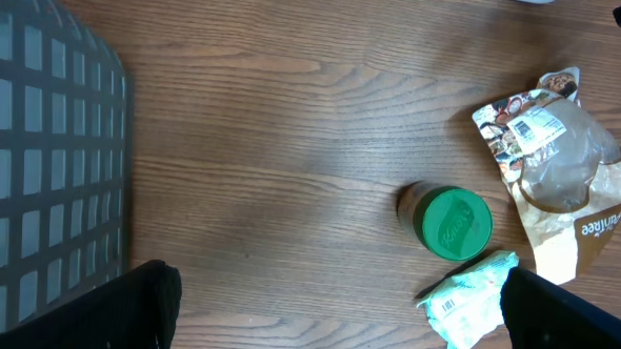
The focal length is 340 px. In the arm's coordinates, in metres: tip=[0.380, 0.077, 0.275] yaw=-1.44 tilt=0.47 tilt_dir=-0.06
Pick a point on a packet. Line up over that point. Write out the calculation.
Packet: pixel (566, 175)
Where the gripper would land: (312, 192)
Offset right in the image ≈ 0.266 m
Offset up in the image ≈ 0.022 m
Image right, in the arm's axes = (cos(yaw), sin(yaw)) = (cos(-1.44), sin(-1.44)) = (0.130, -0.991)
Image up, in the arm's axes = (-sin(yaw), cos(yaw)) = (0.991, 0.130)
Move = offset right × image right + offset up × image up = 0.266 × (0.130, -0.991) + 0.022 × (0.991, 0.130) = (0.056, -0.261) m
Goal = tip + move = (0.380, 0.077) + (0.056, -0.261) = (0.436, -0.184) m
Length of the move = √(0.056² + (-0.261)²) = 0.267 m
Lined up before the move (within 0.02 m)? 0.267 ≥ 0.02, so no
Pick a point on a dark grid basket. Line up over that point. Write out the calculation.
Dark grid basket: pixel (66, 96)
Where the gripper would land: (312, 192)
Offset right in the image ≈ -0.165 m
Offset up in the image ≈ 0.075 m
Image right, in the arm's axes = (cos(yaw), sin(yaw)) = (cos(-1.44), sin(-1.44)) = (0.130, -0.991)
Image up, in the arm's axes = (-sin(yaw), cos(yaw)) = (0.991, 0.130)
Move = offset right × image right + offset up × image up = -0.165 × (0.130, -0.991) + 0.075 × (0.991, 0.130) = (0.053, 0.173) m
Goal = tip + move = (0.380, 0.077) + (0.053, 0.173) = (0.433, 0.250) m
Length of the move = √(0.053² + 0.173²) = 0.181 m
Lined up before the move (within 0.02 m)? 0.181 ≥ 0.02, so no
